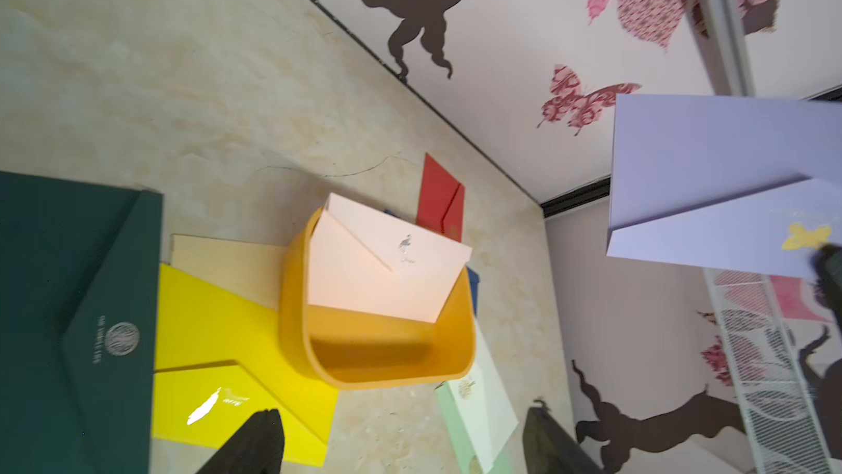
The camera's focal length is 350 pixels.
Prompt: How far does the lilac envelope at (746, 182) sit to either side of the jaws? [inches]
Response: Right 8.7 inches

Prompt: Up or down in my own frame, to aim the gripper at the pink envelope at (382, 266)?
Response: Down

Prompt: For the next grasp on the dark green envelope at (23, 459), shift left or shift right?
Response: Left

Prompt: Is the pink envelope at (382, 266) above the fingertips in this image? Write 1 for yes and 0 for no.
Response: 1

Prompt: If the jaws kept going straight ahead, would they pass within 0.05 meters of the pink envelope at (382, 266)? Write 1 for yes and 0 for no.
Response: 0

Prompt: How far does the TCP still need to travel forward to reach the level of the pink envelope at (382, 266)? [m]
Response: Roughly 0.255 meters

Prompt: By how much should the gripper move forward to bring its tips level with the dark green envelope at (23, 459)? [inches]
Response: Roughly 2.5 inches

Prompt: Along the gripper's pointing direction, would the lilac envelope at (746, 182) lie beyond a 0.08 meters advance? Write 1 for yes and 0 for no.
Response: 1

